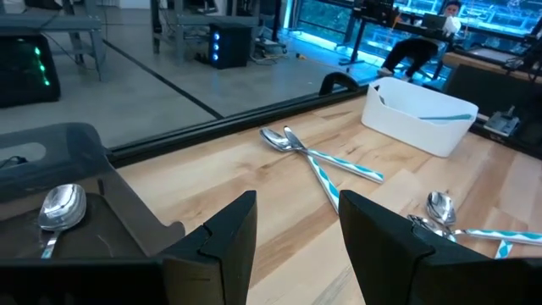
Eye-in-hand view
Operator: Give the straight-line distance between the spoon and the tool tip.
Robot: 257 millimeters, roughly.
